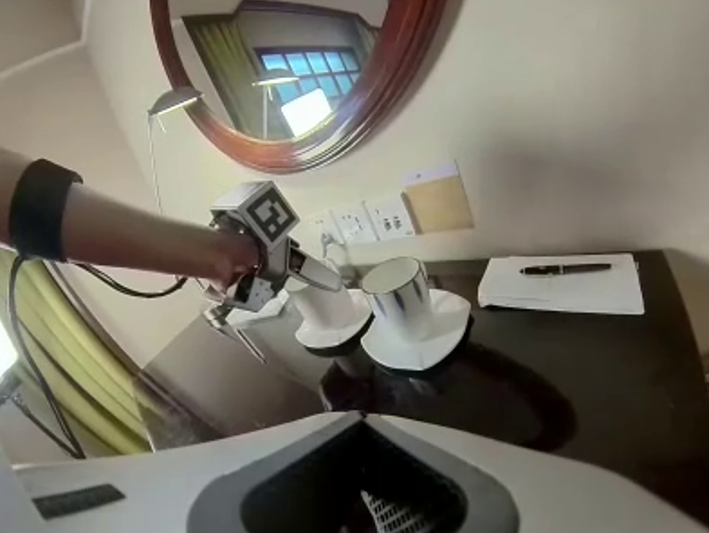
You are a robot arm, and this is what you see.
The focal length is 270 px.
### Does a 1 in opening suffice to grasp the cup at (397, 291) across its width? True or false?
false

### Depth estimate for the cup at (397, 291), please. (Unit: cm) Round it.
Its depth is about 29 cm.

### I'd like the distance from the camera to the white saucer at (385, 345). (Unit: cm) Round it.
Roughly 36 cm from the viewpoint.

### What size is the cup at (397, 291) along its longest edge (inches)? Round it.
I'd say 4 in.

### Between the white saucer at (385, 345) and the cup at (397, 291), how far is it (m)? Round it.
Close to 0.11 m.

